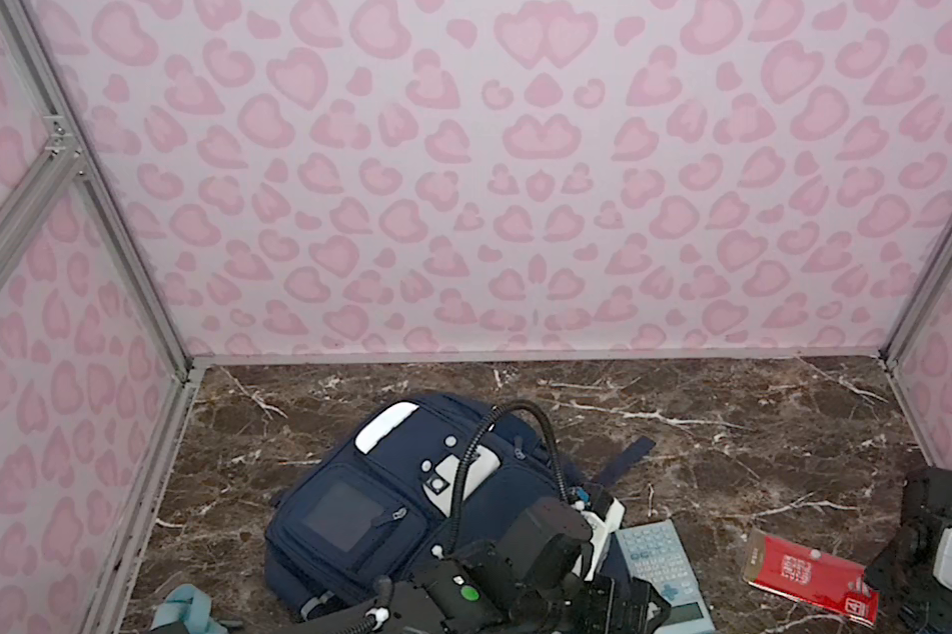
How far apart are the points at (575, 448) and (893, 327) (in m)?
0.578
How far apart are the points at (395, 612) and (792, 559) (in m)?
0.631
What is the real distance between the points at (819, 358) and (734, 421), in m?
0.223
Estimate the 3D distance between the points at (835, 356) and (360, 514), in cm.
81.8
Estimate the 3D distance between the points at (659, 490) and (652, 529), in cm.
7.9
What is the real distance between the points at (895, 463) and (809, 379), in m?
0.187
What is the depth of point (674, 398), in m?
1.180
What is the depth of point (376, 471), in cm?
99.9
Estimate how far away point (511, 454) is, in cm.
104.3
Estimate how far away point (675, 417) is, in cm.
115.9
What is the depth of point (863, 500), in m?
1.055
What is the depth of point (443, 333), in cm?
123.4
